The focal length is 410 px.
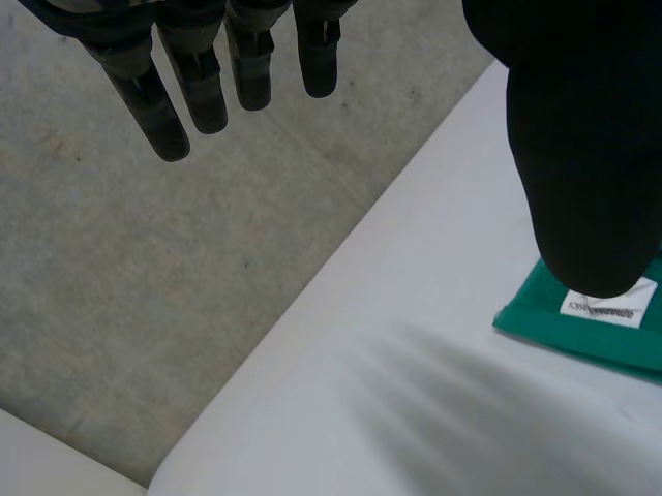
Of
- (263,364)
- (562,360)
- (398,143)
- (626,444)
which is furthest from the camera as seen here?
(398,143)

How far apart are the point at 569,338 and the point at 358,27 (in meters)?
0.621

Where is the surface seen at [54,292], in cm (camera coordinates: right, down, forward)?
(-38.7, 5.8, 56.1)

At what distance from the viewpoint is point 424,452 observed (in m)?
0.273

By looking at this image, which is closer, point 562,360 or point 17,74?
point 562,360

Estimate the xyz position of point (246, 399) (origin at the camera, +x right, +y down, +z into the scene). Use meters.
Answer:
(-0.115, 0.200, 0.546)

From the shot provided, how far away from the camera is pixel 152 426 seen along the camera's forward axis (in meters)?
0.618

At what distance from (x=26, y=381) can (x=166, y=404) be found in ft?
0.618

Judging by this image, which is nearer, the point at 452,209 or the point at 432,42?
the point at 452,209

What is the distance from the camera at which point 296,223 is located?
67.0cm

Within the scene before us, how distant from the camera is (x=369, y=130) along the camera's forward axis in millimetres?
701

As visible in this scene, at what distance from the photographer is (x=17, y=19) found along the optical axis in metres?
0.523

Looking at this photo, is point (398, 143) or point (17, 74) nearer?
point (17, 74)

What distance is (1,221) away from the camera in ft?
1.752

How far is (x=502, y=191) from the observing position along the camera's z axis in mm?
415

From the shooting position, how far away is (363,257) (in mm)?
574

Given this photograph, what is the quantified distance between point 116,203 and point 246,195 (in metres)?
0.186

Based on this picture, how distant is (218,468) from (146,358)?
0.220 metres

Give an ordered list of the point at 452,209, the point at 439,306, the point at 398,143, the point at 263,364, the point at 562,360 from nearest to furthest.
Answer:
the point at 562,360 < the point at 439,306 < the point at 452,209 < the point at 263,364 < the point at 398,143

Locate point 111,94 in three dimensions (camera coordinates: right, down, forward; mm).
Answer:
(-310, -221, 565)

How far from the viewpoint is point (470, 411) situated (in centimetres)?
26.6

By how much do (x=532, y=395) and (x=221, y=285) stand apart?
1.615 feet

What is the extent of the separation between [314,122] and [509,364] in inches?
20.20
